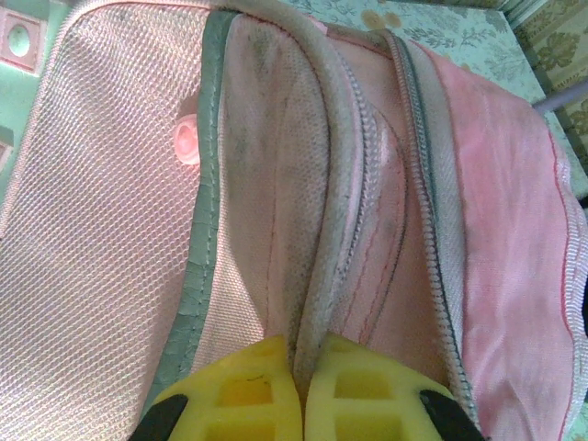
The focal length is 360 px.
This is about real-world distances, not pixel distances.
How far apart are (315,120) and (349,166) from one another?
1.3 centimetres

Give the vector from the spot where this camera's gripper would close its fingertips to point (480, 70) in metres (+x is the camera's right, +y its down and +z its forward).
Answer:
(0.299, -0.281, 0.487)

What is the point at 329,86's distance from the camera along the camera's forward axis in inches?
3.15

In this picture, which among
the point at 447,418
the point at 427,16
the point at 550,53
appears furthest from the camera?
the point at 550,53

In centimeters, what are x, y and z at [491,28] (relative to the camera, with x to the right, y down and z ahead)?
(34.9, -34.5, 63.5)

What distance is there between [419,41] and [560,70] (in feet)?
1.117

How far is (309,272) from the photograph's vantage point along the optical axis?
7.9 cm

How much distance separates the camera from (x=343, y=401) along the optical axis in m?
0.062

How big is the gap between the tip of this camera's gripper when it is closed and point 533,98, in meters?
0.710

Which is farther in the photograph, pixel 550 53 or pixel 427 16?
pixel 550 53

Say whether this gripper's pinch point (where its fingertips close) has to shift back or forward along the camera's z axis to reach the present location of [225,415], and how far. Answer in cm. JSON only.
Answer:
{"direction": "back", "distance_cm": 3.5}

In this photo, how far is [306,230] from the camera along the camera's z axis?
0.079 metres

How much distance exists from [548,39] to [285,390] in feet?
2.840

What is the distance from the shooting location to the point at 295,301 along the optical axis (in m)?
0.079

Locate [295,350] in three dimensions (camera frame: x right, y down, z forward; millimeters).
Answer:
(0, 29, 79)

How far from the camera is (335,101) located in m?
0.079

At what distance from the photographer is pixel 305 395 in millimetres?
64

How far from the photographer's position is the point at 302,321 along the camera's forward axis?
0.253 ft

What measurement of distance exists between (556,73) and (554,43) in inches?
2.11

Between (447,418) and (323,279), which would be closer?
(447,418)

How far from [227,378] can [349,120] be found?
0.059m

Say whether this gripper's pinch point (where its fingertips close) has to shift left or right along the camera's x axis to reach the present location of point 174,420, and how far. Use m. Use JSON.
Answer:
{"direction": "left", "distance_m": 0.022}

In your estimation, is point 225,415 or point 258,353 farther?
point 258,353

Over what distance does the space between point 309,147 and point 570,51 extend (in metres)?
0.812

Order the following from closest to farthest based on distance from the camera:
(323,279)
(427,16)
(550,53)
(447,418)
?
(447,418)
(323,279)
(427,16)
(550,53)

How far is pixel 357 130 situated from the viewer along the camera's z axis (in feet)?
0.260

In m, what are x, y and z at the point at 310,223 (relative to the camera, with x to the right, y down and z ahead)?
(0.003, 0.001, 0.079)
